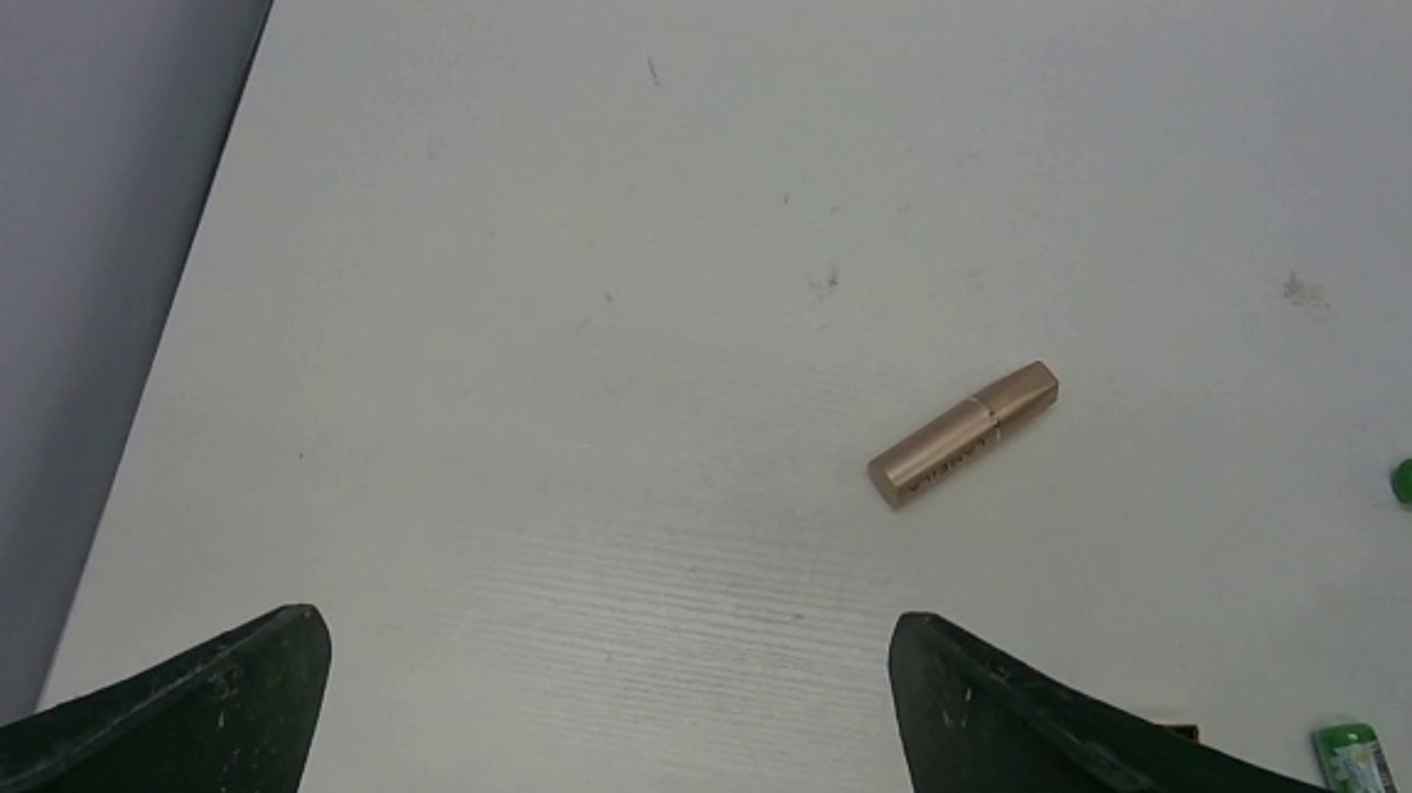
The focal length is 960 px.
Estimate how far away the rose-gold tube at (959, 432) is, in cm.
38.1
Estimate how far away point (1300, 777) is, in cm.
34.4
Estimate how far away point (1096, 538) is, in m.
0.372
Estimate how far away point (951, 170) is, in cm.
41.7
